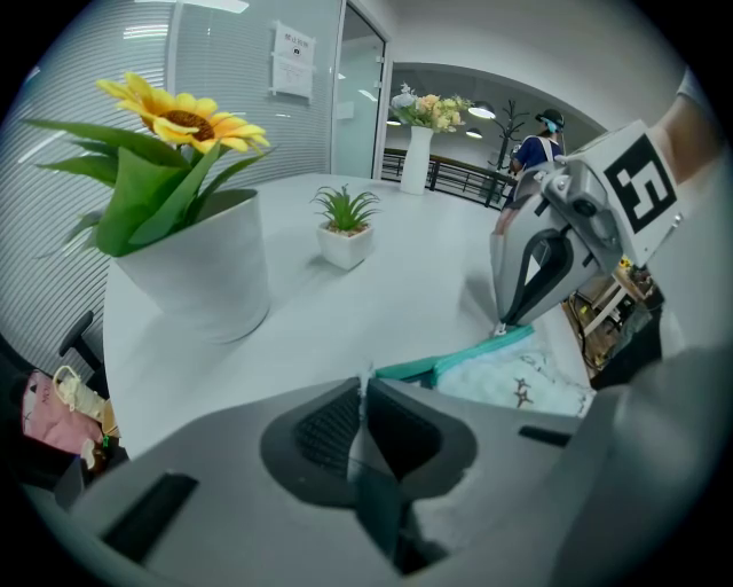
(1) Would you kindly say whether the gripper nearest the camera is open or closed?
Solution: It looks closed or nearly closed.
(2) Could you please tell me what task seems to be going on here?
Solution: Two grippers seem to be handling a light fabric item with a teal edge, perhaps to open or close it.
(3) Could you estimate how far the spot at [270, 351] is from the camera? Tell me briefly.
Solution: The depth is 12.0 cm.
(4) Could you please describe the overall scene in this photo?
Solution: A white table in an indoor space holds a potted artificial-looking sunflower, a small green plant in a white pot, and a white vase of flowers. Two grippers are at the near side of the table, by a light-coloured fabric item with teal edging. Behind the table are a glass partition with a paper notice and a person wearing a dark cap.
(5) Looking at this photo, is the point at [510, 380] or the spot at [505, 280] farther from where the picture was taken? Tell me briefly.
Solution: The spot at [505, 280], I'd say.
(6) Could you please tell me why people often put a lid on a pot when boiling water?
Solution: A lid keeps heat in, so the water boils faster and uses less energy.
